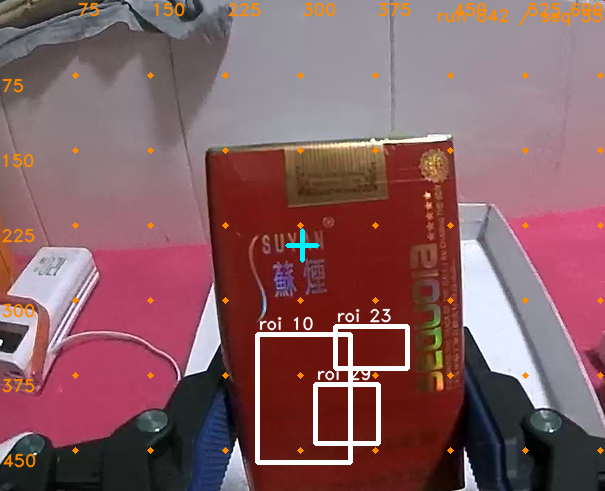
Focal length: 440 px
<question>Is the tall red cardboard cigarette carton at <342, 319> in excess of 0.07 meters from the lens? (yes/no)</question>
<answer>Yes.</answer>
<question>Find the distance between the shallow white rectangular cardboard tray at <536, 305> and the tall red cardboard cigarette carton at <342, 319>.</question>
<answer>0.282 meters.</answer>
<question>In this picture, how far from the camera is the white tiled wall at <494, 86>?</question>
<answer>0.374 meters.</answer>
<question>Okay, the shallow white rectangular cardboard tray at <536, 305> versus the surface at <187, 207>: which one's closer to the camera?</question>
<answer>The shallow white rectangular cardboard tray at <536, 305>.</answer>
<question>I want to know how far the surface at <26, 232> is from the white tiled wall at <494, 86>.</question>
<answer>0.537 meters.</answer>
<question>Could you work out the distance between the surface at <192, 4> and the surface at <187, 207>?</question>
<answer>0.201 meters.</answer>
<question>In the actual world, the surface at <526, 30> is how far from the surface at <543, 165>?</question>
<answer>0.154 meters.</answer>
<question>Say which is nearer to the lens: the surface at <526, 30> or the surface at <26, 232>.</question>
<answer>The surface at <526, 30>.</answer>
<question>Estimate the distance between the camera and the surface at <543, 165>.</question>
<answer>0.421 meters.</answer>
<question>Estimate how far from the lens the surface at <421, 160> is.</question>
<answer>0.085 meters.</answer>
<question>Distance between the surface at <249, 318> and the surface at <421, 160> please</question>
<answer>0.047 meters.</answer>
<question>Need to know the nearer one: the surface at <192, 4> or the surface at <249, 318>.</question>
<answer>The surface at <249, 318>.</answer>
